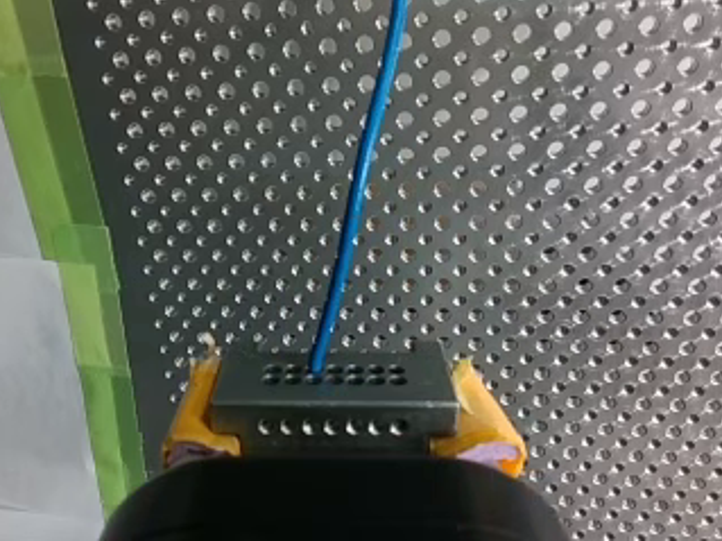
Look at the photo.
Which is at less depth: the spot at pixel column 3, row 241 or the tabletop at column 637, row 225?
The tabletop at column 637, row 225, by the look of it.
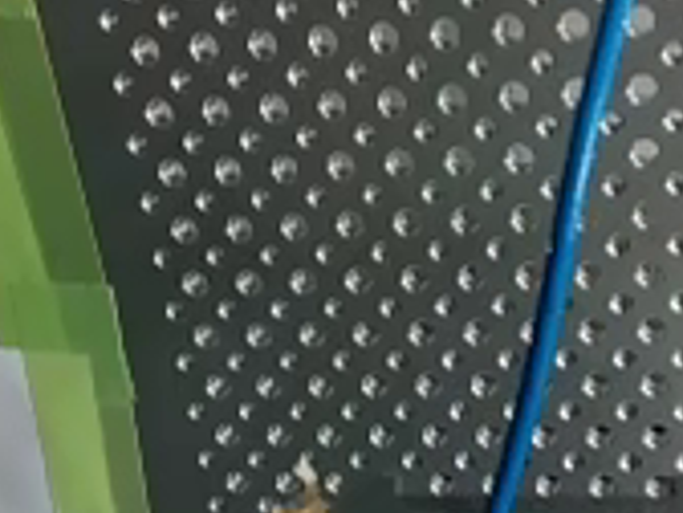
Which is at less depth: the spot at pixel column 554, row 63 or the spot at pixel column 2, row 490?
The spot at pixel column 554, row 63, by the look of it.
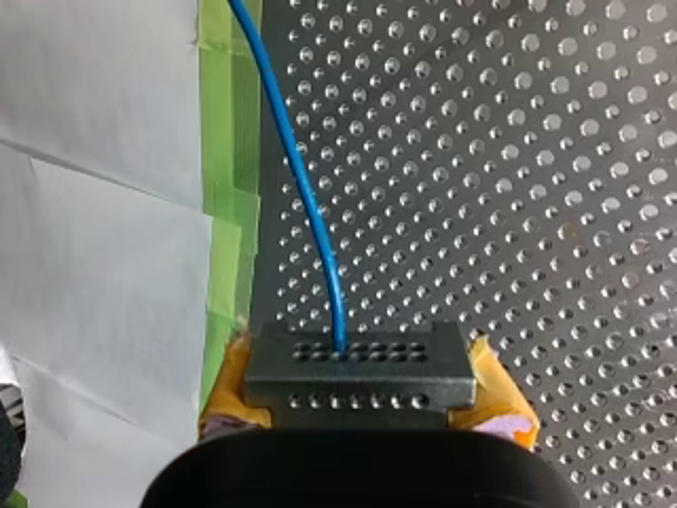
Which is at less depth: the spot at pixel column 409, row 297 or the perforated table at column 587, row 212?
The perforated table at column 587, row 212, by the look of it.
